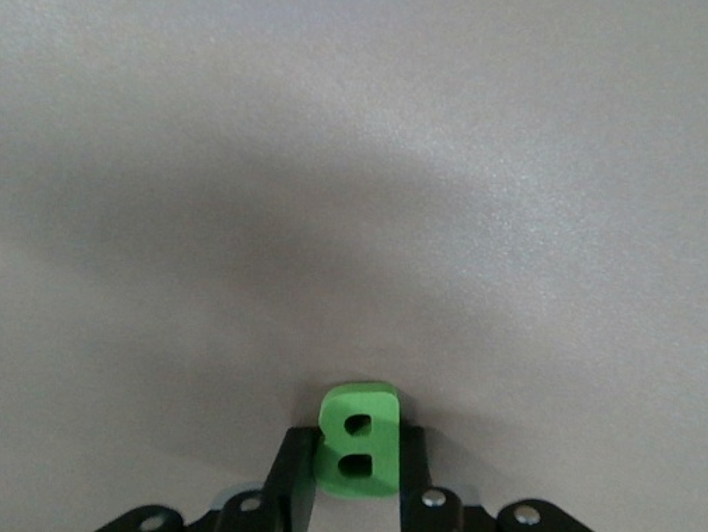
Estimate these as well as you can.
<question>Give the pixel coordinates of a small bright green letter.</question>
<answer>[356, 437]</answer>
